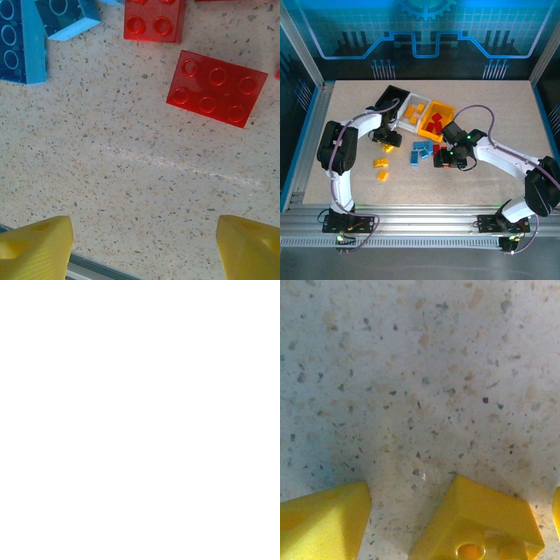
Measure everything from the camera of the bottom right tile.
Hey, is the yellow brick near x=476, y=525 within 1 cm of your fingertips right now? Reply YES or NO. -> NO
